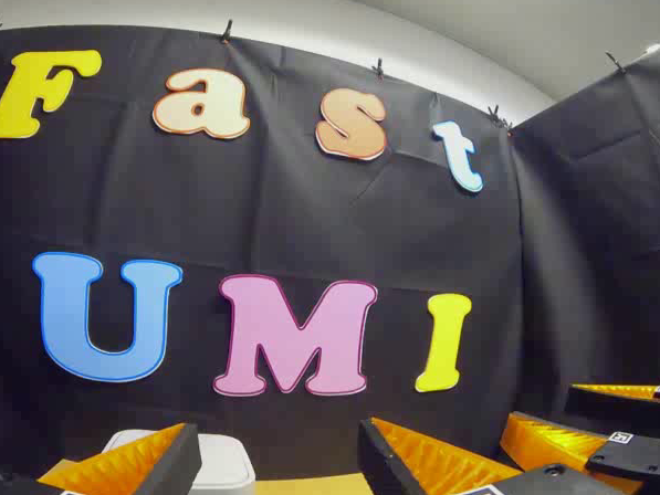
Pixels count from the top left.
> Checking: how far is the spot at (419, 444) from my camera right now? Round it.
12 cm
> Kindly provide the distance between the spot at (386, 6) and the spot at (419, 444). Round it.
264 cm
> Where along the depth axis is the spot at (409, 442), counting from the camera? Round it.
12 cm
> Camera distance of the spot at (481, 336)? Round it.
93 cm
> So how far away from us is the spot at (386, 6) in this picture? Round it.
185 cm
